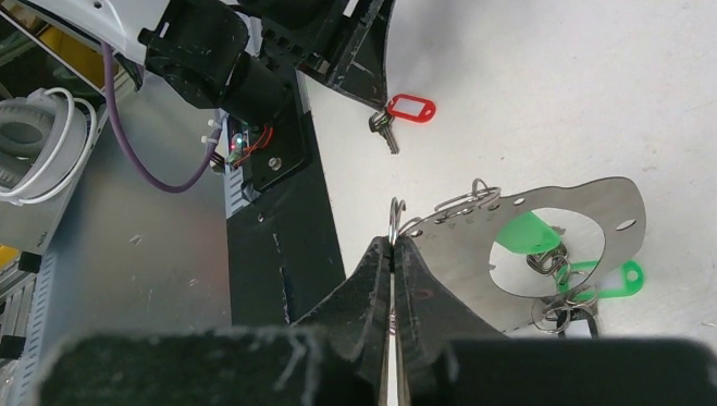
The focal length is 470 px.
Depth-wise, the surface at (63, 210) exceeds the surface at (316, 293) by thirty centimetres.
The picture puts the surface at (715, 62) at a depth of twenty-seven centimetres.
Going straight from the surface at (715, 62) to the surface at (316, 293) covers thirty-two centimetres.
The 3D distance between the surface at (63, 210) and the surface at (712, 130) comes to seventy-six centimetres.
From the look of it, the surface at (696, 96) is twenty-seven centimetres from the camera.
The range from the camera to the surface at (712, 130) is twenty-six centimetres.
The surface at (75, 66) has a depth from the camera of seventy-one centimetres.
